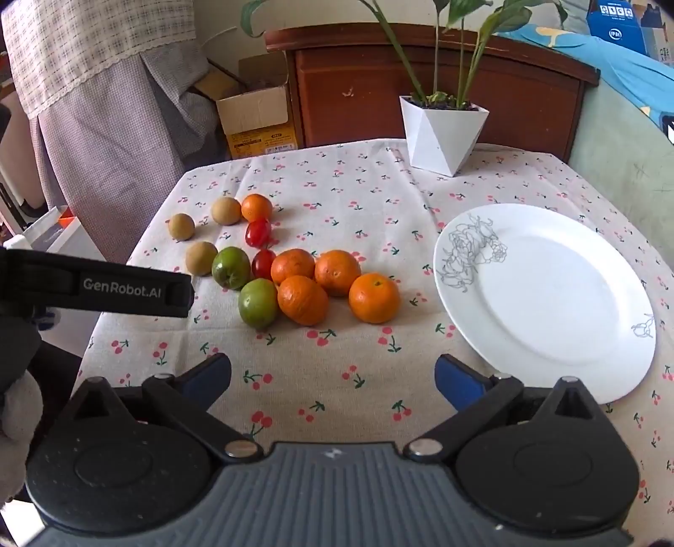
The green round fruit @ (258, 306) measures 2.5 centimetres across.
Looking through the camera, the dark wooden headboard is about 34.1 centimetres away.
